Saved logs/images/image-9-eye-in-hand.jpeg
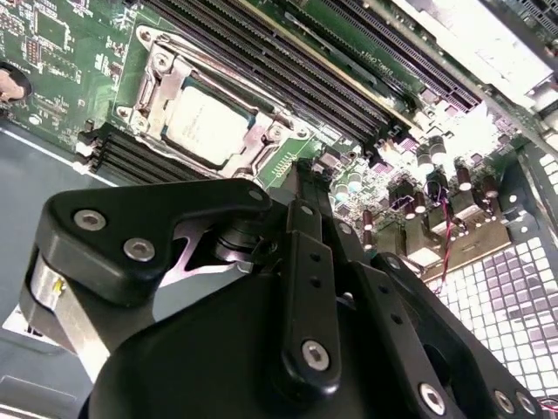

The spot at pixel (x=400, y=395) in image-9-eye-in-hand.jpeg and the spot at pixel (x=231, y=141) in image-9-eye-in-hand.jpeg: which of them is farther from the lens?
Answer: the spot at pixel (x=231, y=141) in image-9-eye-in-hand.jpeg
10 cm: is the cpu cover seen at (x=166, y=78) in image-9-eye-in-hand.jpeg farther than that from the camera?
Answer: yes
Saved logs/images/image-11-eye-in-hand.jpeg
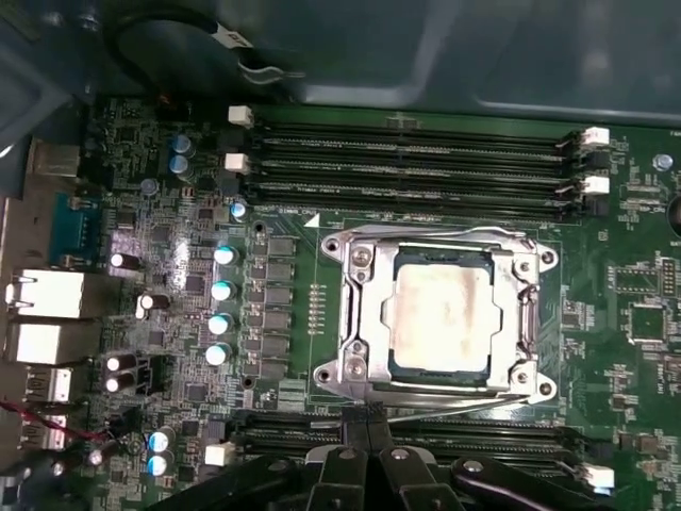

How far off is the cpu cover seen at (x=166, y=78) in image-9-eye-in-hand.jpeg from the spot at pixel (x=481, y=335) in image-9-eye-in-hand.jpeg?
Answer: 21 cm
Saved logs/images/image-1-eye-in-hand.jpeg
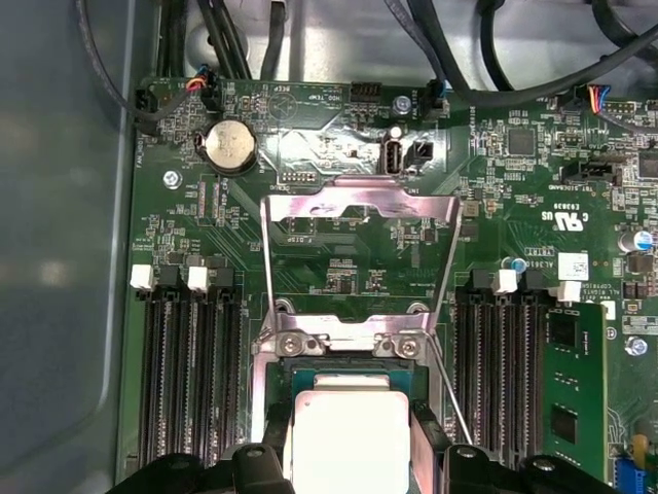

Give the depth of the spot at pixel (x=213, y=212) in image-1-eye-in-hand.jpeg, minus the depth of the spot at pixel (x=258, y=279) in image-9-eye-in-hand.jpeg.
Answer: 8 cm
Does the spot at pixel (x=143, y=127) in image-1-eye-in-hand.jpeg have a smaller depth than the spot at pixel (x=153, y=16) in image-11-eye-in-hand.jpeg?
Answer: no
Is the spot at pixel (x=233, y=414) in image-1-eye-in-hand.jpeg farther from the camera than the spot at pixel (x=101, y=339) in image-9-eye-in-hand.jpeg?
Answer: yes
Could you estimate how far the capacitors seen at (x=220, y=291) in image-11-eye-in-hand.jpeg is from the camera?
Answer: 17 cm
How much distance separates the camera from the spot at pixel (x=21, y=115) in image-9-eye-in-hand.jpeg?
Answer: 23 cm
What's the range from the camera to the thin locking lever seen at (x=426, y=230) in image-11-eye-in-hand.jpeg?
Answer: 18 cm
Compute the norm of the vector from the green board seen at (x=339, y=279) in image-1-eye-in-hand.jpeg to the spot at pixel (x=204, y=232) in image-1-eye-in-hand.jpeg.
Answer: 6 cm
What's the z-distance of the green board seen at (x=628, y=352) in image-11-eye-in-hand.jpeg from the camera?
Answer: 18 cm
